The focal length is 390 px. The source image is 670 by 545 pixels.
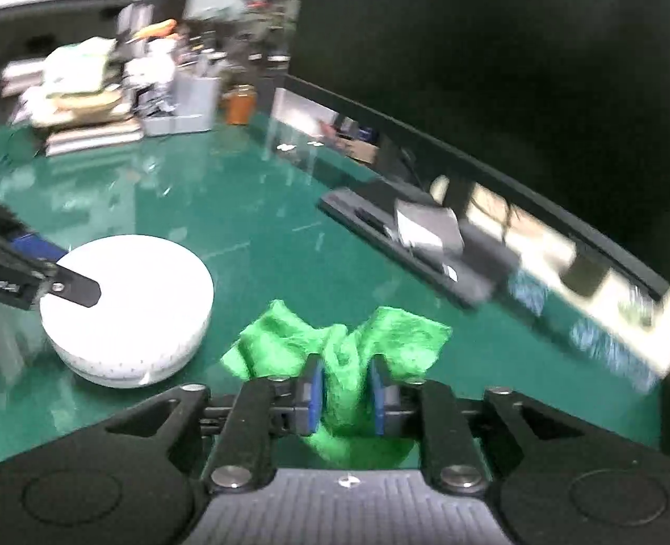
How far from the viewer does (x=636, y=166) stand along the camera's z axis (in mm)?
232

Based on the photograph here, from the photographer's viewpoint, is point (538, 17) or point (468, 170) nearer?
point (538, 17)

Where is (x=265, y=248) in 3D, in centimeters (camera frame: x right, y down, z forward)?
(-6.8, -2.3, 37.5)

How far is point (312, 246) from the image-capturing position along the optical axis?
0.401 metres

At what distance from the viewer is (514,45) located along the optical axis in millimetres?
267

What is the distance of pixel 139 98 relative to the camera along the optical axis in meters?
0.521

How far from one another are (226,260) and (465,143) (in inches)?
9.66

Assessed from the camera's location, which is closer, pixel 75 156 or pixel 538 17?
pixel 538 17

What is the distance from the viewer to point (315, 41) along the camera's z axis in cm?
41.2

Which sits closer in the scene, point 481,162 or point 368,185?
point 481,162

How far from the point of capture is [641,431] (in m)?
0.288

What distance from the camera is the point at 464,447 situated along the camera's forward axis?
64 millimetres

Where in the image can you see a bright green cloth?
[345,350]

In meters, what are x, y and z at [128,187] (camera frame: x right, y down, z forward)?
(-0.239, -0.097, 0.399)

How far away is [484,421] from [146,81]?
2.126 feet

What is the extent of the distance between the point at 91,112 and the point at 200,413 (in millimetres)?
508

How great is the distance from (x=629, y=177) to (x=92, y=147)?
622 mm

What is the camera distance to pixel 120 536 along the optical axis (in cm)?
3.7
